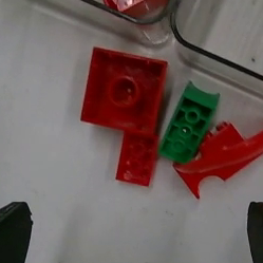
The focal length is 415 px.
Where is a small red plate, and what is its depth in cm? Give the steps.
Position in the image: (137, 161)
Opposite edges: (133, 183), (142, 135)
Apparent size = sqrt((142 - 133)^2 + (183 - 135)^2) = 49 px
Physical size ≈ 2.3 cm
Depth = focal length * physical size / apparent size = 415 * 2.3 / 49 = 19.5 cm
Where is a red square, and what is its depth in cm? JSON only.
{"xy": [123, 91], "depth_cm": 17.5}
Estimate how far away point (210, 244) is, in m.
0.20
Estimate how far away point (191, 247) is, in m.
0.20
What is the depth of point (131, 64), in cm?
17.2
